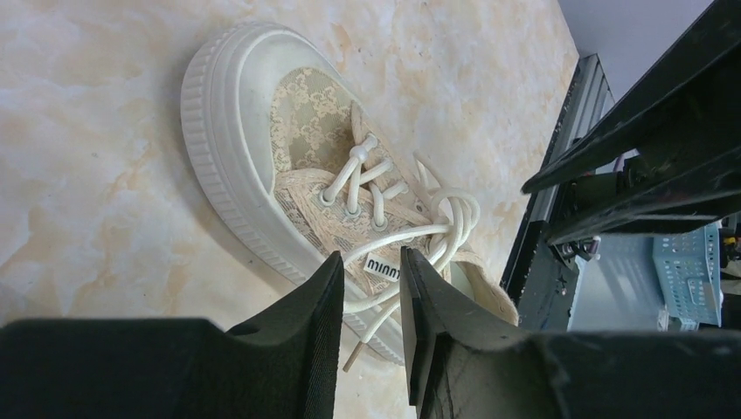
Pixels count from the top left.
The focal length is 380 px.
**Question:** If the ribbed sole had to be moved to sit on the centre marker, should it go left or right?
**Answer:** right

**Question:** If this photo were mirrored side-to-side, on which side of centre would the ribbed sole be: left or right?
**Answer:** right

